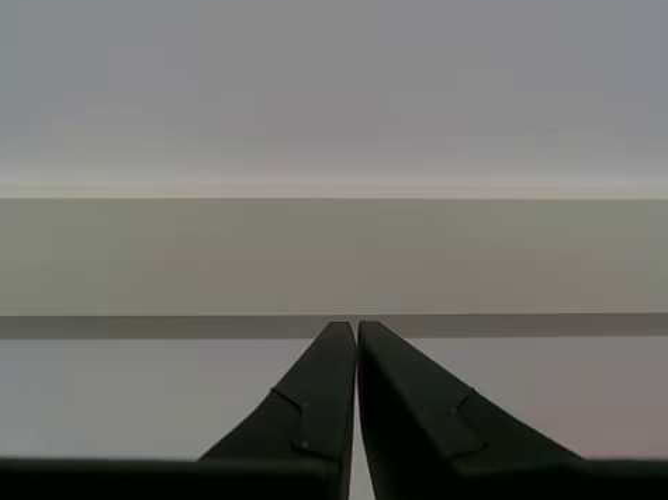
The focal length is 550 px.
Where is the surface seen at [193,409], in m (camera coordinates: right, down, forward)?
(-0.140, 0.159, 0.539)

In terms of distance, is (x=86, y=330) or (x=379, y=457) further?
(x=86, y=330)

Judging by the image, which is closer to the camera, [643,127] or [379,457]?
[379,457]

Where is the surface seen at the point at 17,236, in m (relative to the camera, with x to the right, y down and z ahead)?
(-0.267, -0.011, 0.445)

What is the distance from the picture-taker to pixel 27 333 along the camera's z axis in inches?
19.32

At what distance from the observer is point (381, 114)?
462 millimetres

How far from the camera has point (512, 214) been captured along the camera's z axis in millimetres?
481

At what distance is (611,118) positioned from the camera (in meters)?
0.482

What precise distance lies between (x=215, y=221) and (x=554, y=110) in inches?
11.74

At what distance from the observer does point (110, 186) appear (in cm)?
45.6

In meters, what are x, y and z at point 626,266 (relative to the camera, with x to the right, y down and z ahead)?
(0.258, 0.014, 0.510)

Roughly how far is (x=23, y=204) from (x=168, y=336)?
172mm

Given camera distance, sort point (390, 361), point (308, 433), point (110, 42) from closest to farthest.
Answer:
point (308, 433) < point (390, 361) < point (110, 42)

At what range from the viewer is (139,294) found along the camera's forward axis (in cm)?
47.4

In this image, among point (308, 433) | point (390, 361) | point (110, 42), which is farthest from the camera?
point (110, 42)

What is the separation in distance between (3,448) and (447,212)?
49.1 cm

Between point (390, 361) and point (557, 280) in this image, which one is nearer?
point (390, 361)

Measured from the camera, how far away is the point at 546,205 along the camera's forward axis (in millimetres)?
481

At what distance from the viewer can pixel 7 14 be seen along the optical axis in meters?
0.402

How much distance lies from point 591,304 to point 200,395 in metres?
0.377

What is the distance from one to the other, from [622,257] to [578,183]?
7.8 centimetres

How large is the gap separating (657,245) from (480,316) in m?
0.163

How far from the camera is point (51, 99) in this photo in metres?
0.427
